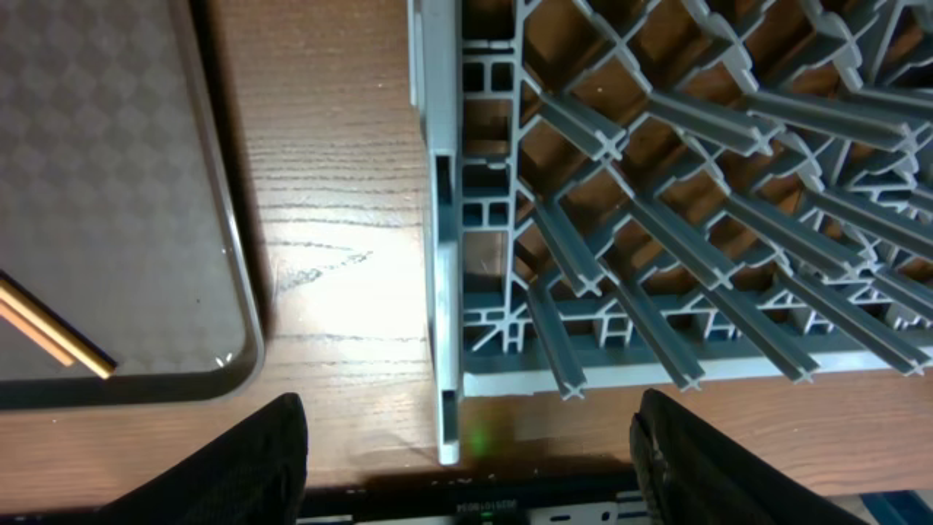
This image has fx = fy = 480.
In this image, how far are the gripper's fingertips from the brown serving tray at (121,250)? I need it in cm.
24.6 centimeters
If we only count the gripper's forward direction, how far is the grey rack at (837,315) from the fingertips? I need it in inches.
5.7 inches
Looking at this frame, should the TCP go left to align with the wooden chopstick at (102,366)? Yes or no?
Yes
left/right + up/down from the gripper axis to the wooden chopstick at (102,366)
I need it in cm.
Left 21.8 centimeters and down 10.5 centimeters
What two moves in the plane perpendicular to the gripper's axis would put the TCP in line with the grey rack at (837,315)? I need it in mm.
Right 199 millimeters and down 59 millimeters
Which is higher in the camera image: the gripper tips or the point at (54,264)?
The point at (54,264)
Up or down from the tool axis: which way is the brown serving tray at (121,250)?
Down
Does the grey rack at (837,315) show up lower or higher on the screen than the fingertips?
Higher
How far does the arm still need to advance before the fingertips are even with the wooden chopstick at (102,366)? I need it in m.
0.157 meters
